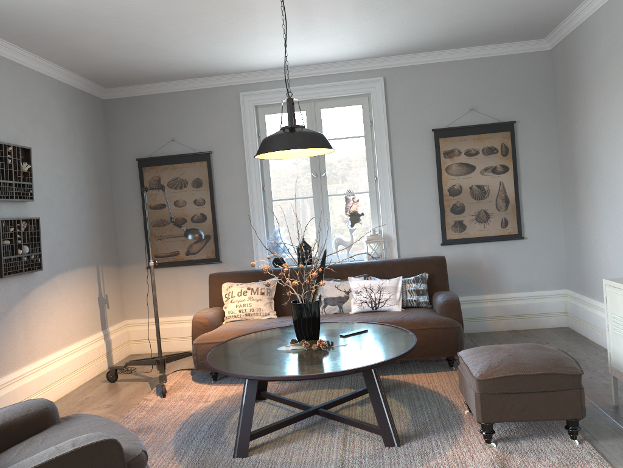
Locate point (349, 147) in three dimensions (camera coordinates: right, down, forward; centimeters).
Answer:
(38, -83, 540)

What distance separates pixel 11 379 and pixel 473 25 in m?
4.47

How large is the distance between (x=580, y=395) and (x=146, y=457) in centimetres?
208

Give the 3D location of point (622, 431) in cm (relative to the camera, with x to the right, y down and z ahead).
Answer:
(165, 107, 286)

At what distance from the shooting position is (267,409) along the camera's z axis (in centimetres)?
359

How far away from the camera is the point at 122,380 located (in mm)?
4661

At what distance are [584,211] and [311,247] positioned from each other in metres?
2.47

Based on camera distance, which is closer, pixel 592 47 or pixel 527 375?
pixel 527 375

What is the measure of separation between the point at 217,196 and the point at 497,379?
11.6 feet

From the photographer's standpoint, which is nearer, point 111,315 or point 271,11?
point 271,11

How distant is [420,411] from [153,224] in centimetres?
339

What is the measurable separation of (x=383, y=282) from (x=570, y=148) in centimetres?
213

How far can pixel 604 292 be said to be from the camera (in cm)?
321

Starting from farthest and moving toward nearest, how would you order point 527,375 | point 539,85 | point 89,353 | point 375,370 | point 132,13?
point 539,85 → point 89,353 → point 132,13 → point 375,370 → point 527,375

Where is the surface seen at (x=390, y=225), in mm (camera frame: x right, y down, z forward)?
(784, -53, 5325)

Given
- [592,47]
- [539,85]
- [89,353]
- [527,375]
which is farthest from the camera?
[539,85]

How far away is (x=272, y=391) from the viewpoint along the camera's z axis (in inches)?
157

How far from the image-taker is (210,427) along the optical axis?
3.34 m

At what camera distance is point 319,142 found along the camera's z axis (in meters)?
3.14

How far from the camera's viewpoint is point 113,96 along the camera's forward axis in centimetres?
555

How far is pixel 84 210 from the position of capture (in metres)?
5.01

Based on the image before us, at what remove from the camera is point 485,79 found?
17.1 ft
